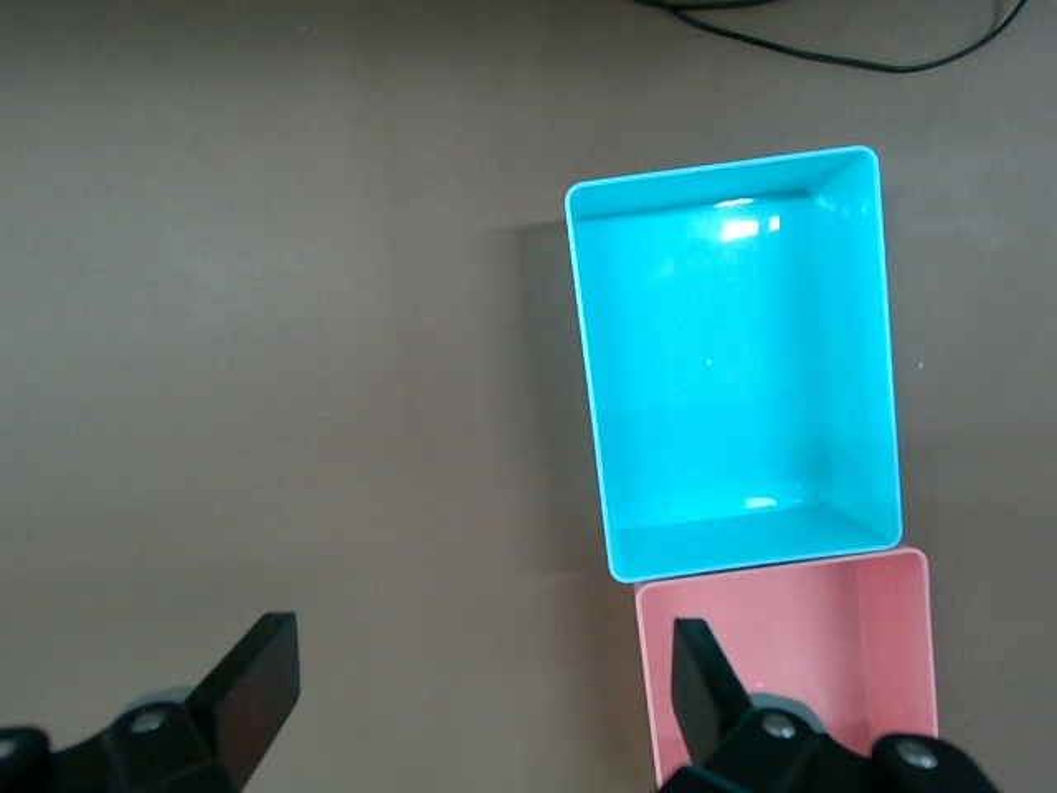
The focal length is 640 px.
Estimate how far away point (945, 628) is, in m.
0.62
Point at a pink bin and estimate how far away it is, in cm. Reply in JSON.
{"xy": [831, 635], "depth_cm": 61.7}
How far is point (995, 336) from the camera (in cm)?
58.8
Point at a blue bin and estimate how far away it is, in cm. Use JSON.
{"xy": [732, 293], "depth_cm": 58.5}
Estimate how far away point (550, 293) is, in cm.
58.6
